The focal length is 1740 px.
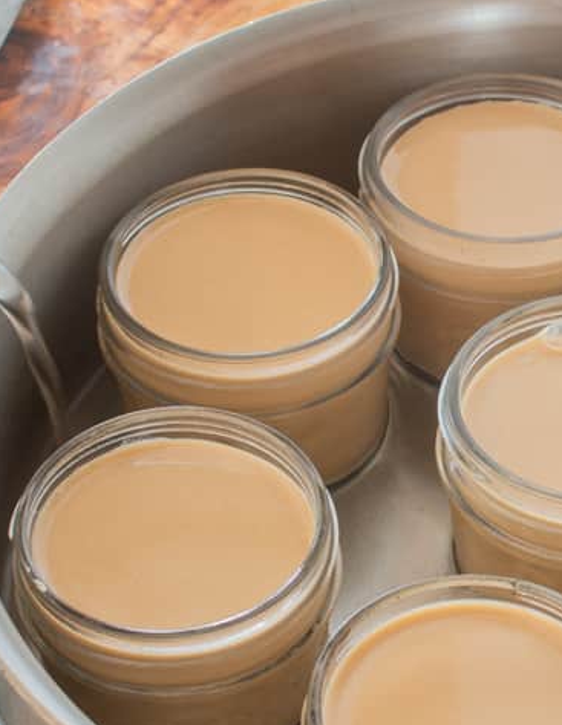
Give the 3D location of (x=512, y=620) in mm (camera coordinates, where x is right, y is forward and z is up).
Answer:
(70, 521, -78)

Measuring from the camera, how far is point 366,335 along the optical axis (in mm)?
590

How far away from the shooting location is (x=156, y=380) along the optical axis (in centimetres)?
59

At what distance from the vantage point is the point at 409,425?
67 cm

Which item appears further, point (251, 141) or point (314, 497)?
point (251, 141)

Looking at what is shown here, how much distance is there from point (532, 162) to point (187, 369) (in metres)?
0.17

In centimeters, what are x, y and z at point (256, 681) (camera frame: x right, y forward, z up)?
(-1, 51, -10)

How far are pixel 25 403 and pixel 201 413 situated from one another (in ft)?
0.26

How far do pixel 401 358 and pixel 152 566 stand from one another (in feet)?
0.59

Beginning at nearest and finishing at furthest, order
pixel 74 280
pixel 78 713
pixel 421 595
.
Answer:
pixel 78 713 < pixel 421 595 < pixel 74 280

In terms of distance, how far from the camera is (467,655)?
0.51m

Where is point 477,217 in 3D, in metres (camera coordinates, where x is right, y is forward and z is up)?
(0.07, 0.66, 0.05)

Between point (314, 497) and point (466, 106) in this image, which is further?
point (466, 106)

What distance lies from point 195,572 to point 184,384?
0.26 feet

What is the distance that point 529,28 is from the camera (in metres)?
0.68

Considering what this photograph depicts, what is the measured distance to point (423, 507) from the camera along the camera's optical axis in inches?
25.1

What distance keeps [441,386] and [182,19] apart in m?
0.31

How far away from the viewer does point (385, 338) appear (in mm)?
605

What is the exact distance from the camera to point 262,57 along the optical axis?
2.13 ft

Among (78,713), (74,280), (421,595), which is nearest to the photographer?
(78,713)

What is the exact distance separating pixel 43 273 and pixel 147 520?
11cm

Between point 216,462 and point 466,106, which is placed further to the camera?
point 466,106

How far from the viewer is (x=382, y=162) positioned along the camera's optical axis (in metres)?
0.66
